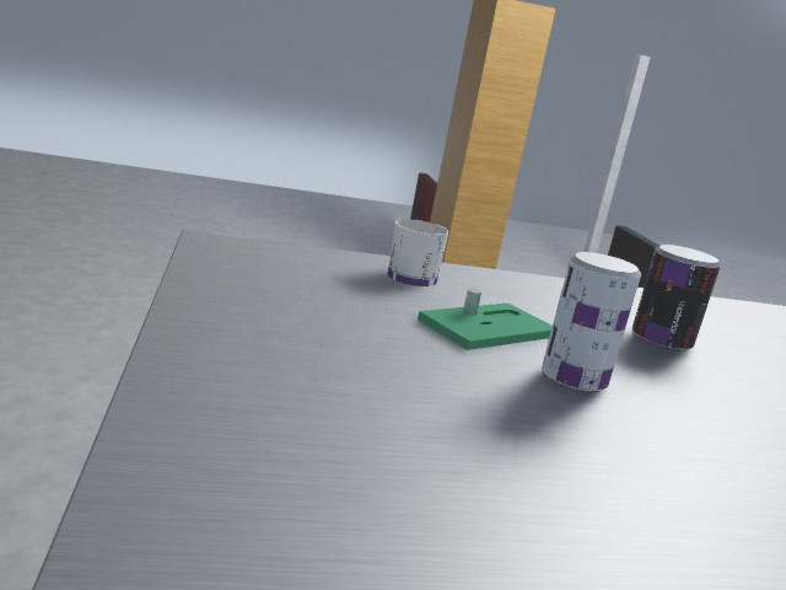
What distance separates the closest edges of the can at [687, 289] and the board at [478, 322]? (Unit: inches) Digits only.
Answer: 4.5
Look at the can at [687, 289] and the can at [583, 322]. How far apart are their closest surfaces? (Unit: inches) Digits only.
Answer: 6.1
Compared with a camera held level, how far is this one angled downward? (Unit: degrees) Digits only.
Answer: 18
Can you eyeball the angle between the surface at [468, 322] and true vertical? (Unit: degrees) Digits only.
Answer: 90
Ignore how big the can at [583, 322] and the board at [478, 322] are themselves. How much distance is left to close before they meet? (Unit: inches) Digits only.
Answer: 2.1
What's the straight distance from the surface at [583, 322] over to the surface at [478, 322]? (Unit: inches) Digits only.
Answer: 6.0
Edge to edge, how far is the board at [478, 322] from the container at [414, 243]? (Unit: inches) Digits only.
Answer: 3.6
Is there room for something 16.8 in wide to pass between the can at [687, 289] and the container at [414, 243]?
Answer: no
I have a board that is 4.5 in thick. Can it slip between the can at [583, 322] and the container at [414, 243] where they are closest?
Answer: yes
